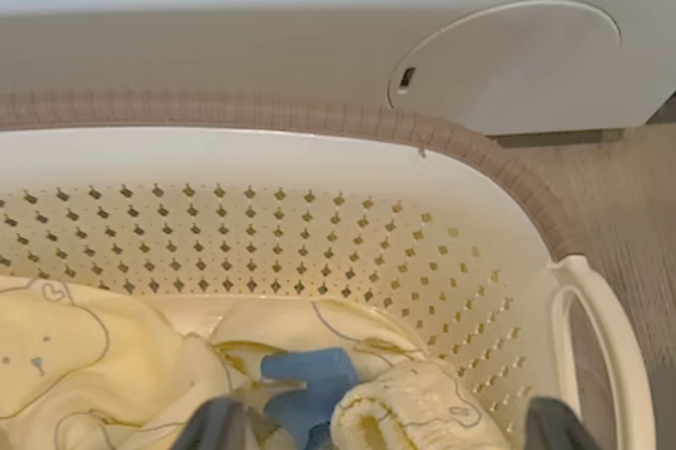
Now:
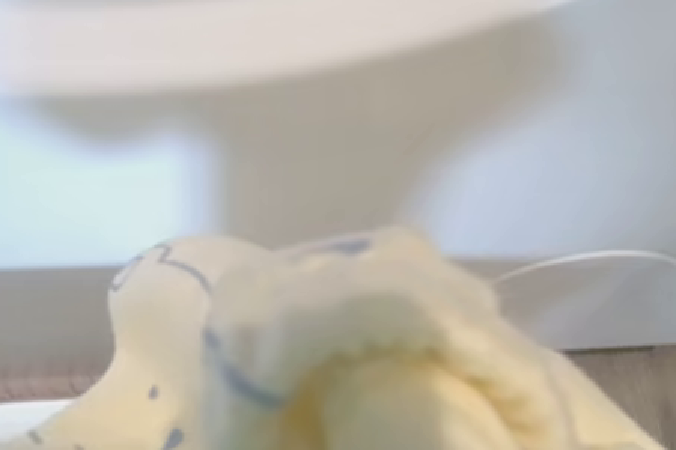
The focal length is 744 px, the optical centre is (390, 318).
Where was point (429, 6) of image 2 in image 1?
out of view
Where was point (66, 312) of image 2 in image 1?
[30, 74]
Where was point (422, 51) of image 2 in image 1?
out of view
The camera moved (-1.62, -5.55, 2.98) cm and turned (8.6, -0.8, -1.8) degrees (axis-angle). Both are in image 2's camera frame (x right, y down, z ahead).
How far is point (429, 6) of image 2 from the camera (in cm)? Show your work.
In image 1: out of view, so can't triangulate
Depth by eye ≈ 16.7 cm
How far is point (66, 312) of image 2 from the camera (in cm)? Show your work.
In image 1: (30, 74)
Lens distortion: small
With the camera's turn undone = (30, 74) rotated by (-8.6, 0.8, 1.8) degrees = (62, 183)
Disparity in y = 183 - 312 = -129 px
Pixels from centre = 183 - 318 = -135 px
Depth = (focal length × move down - pixels from centre × move ahead) / disparity = (744 × (-5.55) - (-135) × 2.98) / (-129) = (-4129.2 - (-402.3)) / (-129) = -3726.9 / (-129) = 28.9 cm
